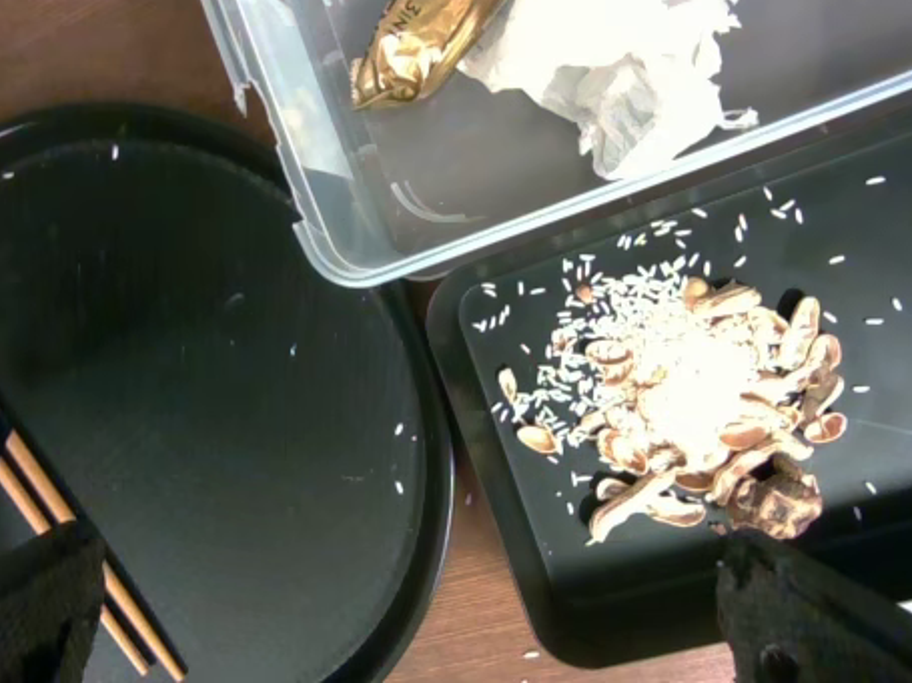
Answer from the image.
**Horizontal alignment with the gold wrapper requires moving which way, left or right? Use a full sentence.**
The gold wrapper lies to the gripper's right.

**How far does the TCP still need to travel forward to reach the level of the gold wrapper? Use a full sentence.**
Looking down the gripper's axis, the fingertips are behind the gold wrapper by 24.1 centimetres.

